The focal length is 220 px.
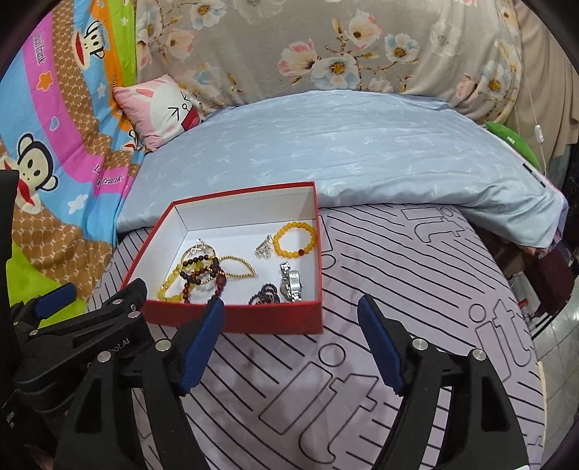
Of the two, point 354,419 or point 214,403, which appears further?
point 214,403

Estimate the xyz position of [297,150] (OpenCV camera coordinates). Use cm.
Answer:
(1.4, -19.7, 45.1)

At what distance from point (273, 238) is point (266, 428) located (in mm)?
236

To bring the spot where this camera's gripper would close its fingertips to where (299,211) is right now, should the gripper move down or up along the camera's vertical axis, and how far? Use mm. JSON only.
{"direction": "up", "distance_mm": 83}

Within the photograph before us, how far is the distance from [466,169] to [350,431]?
0.503 m

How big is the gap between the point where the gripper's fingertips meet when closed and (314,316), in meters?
0.062

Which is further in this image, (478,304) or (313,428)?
(478,304)

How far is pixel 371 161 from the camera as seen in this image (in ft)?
1.250

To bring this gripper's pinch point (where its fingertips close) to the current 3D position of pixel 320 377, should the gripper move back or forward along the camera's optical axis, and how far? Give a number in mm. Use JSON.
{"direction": "forward", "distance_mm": 49}

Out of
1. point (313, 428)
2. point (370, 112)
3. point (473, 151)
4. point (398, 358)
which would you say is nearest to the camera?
point (398, 358)

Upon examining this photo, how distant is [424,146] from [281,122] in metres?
0.433

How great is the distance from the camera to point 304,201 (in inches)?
12.36

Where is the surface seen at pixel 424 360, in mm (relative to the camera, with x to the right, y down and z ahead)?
(48, 42, 61)

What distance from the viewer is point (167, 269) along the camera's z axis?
0.297m

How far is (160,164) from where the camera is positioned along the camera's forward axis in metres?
0.550

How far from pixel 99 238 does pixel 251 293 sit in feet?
1.265

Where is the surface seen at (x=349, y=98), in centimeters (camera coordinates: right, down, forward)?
(24.4, -60.3, 76.9)

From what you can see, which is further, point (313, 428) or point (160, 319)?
point (160, 319)

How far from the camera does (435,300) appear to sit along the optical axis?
0.207 metres

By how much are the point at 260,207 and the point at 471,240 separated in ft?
1.083

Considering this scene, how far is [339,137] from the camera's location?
1.600 feet

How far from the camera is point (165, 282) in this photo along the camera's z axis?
0.911 feet

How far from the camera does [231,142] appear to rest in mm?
560

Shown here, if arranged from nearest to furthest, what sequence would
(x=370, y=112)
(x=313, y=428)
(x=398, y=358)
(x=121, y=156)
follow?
1. (x=398, y=358)
2. (x=313, y=428)
3. (x=121, y=156)
4. (x=370, y=112)

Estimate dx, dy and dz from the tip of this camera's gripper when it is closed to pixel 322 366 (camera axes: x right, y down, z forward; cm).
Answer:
(2.9, 7.8, 5.6)

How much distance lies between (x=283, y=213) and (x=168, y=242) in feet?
0.600

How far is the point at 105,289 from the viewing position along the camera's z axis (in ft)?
0.945
